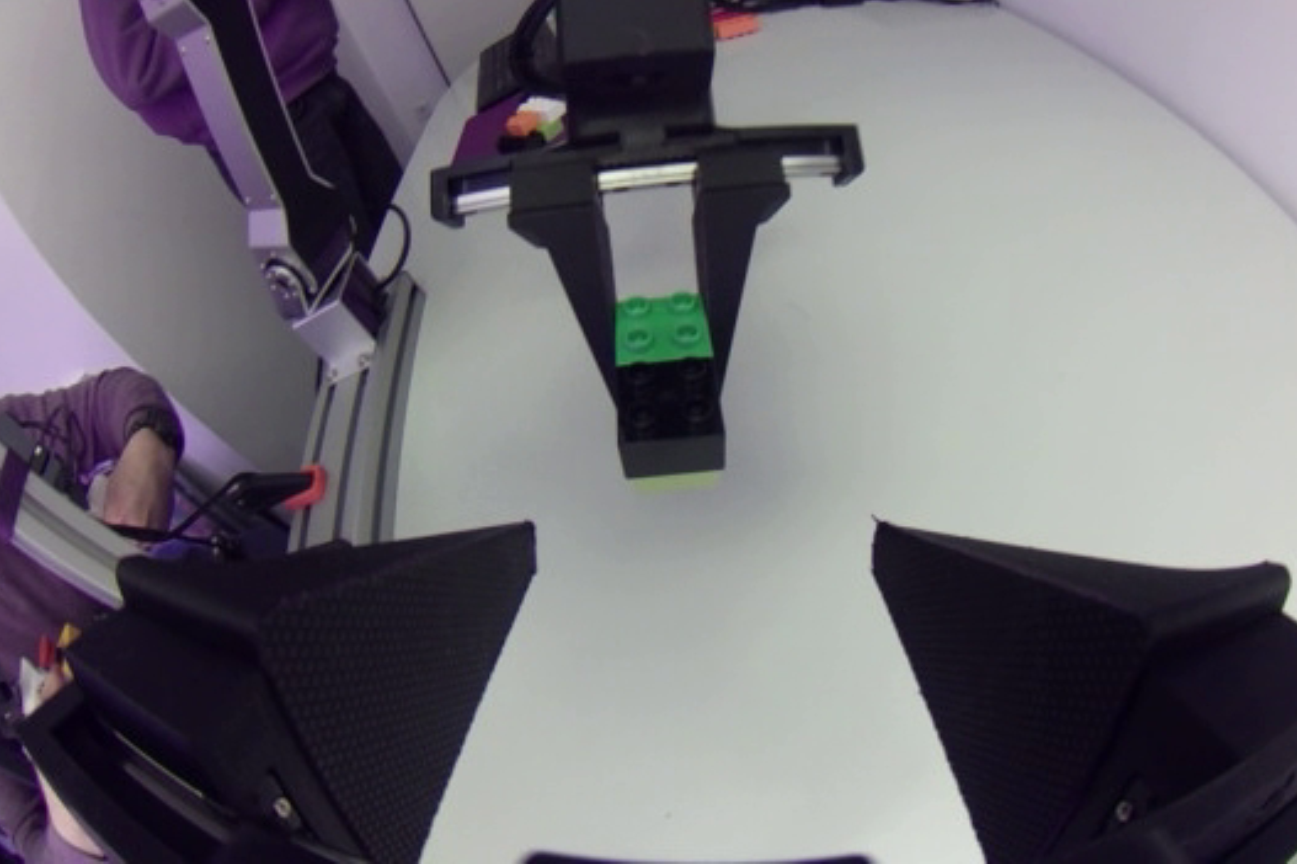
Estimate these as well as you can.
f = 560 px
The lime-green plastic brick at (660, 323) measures 0.030m across.
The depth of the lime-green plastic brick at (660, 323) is 0.188m.
